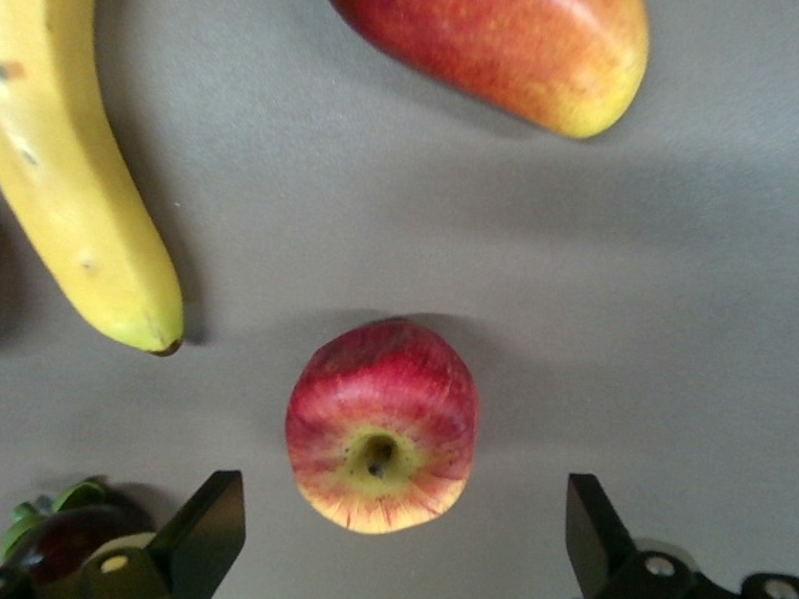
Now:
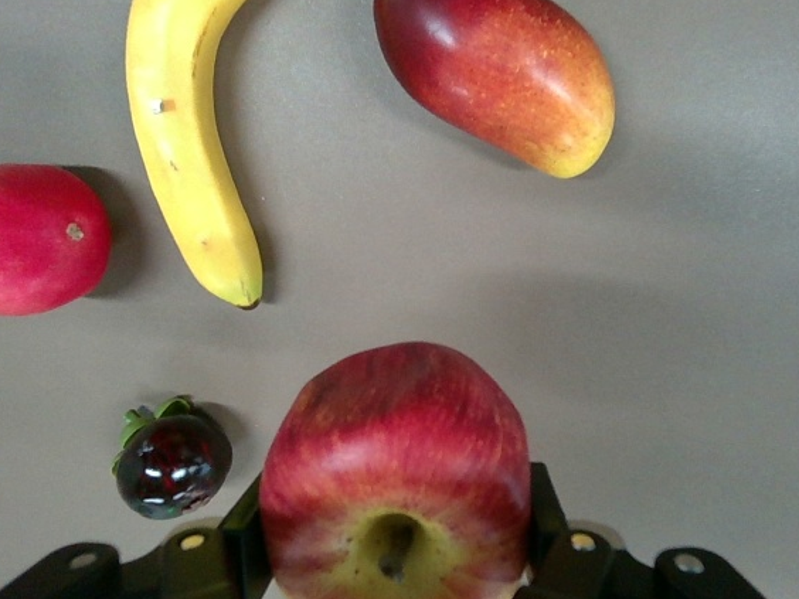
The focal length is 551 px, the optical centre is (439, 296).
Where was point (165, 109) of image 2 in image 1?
[8, 77]
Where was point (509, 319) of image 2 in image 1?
[519, 342]
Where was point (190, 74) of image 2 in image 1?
[43, 24]
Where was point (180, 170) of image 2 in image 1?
[41, 164]
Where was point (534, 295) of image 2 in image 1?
[550, 307]
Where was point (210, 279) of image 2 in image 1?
[102, 317]
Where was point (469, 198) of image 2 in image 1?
[454, 183]
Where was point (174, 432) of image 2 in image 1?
[74, 533]
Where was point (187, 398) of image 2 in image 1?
[101, 480]
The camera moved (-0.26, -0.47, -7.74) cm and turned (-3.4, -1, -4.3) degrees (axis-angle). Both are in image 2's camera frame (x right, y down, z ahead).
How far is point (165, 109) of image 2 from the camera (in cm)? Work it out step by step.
Match in image 1: (8, 77)
Lens distortion: small
Without the rotation = (8, 77) rotated by (3.4, 1, 4.3) degrees = (31, 9)
Parallax in x = 31 − 165 = -134 px
Pixels from centre = 31 − 439 = -408 px
Depth = (focal length × move right − pixels from centre × move ahead) ÷ parallax = (551 × (-0.26) − (-408) × (-7.74)) ÷ (-134) = (-143.26 − 3157.92) ÷ (-134) = -3301.18 ÷ (-134) = 24.6 cm
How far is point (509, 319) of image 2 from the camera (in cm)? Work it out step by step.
Match in image 1: (519, 342)
Lens distortion: small
Without the rotation = (519, 342) rotated by (3.4, 1, 4.3) degrees = (526, 316)
Parallax in x = 526 − 509 = 17 px
Pixels from centre = 526 − 439 = 87 px
Depth = (focal length × move right − pixels from centre × move ahead) ÷ parallax = (551 × (-0.26) − 87 × (-7.74)) ÷ 17 = (-143.26 − (-673.38)) ÷ 17 = 530.12 ÷ 17 = 31.2 cm
